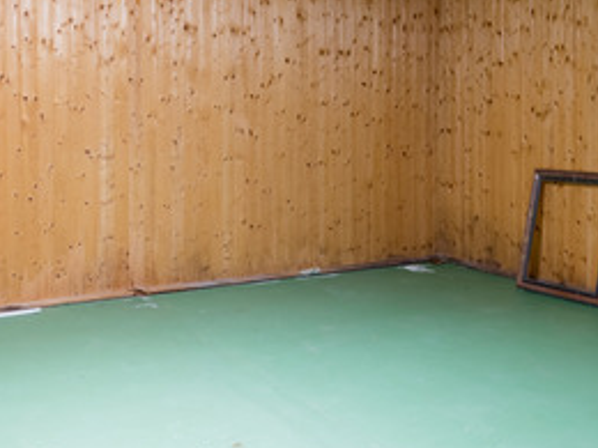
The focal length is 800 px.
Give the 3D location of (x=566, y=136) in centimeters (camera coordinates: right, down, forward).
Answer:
(187, -63, 557)

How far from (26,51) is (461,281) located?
135 inches

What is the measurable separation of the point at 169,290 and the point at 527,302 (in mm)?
2415

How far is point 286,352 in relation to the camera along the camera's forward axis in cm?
428

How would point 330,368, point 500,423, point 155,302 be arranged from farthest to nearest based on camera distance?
1. point 155,302
2. point 330,368
3. point 500,423

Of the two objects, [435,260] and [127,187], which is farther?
[435,260]

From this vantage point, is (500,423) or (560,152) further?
(560,152)

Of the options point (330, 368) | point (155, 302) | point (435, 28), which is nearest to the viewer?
point (330, 368)

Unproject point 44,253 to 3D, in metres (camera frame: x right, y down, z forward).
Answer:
(-1.65, 0.17, 5.21)

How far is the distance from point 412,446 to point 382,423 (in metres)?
0.24

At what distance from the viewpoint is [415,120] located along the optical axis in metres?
6.54

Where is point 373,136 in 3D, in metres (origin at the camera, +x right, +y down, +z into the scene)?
(0.60, -0.72, 6.37)

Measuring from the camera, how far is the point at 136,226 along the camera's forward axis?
5.52 m

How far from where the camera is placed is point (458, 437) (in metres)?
3.20

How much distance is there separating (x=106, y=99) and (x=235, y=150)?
3.37 ft

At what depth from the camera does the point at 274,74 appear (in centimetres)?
588

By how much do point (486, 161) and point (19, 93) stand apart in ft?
11.5

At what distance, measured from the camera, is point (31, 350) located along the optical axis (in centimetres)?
429

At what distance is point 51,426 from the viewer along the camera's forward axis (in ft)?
10.8

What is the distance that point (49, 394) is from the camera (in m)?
3.66

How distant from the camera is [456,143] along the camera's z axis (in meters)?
6.52

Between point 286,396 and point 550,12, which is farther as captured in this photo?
point 550,12

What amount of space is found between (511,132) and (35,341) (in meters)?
3.66
